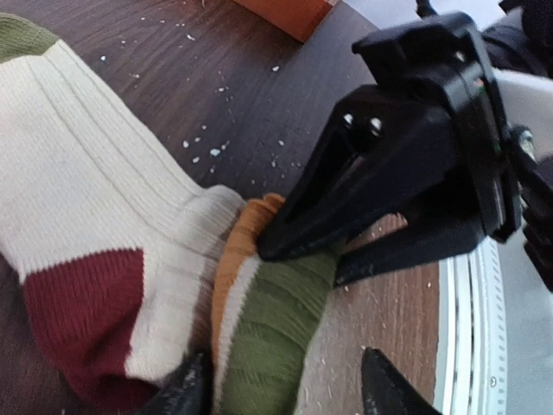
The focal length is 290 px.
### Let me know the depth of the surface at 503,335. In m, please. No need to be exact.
0.22 metres

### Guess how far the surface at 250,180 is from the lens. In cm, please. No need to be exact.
15 centimetres

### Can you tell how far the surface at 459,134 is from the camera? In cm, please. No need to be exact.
7 centimetres

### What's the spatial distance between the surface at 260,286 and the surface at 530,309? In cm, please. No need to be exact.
43 centimetres

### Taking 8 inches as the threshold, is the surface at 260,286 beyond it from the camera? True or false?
False

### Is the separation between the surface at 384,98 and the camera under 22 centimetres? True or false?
True

